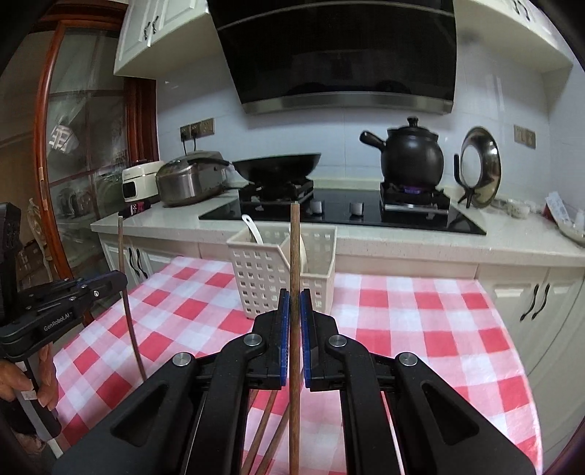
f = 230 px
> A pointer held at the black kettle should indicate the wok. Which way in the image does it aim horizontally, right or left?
left
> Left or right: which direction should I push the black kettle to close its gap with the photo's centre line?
left
